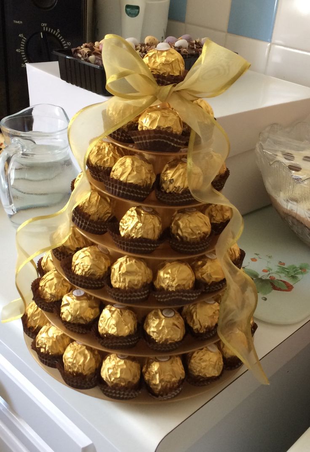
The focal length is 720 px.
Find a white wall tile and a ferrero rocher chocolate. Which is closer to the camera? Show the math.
White wall tile: pixel (249, 50), depth ≈ 97.7 cm
Ferrero rocher chocolate: pixel (134, 171), depth ≈ 50.1 cm
Compare the depths: 50.1 < 97.7
Closer to the camera: ferrero rocher chocolate
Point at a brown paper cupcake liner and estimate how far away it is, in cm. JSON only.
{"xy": [158, 140], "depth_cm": 49.9}
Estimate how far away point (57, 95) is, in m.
0.777
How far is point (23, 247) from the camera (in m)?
0.573
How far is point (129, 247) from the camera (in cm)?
51.6
